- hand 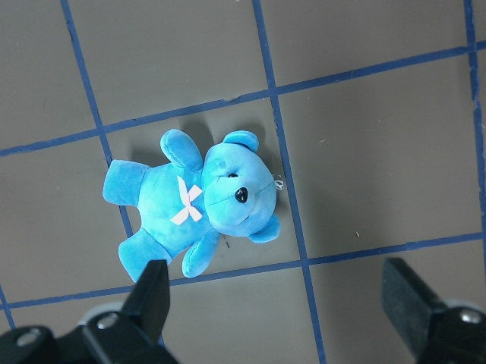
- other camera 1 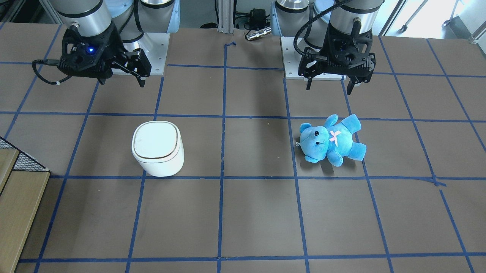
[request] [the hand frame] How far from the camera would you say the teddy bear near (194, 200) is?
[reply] ~16.4in
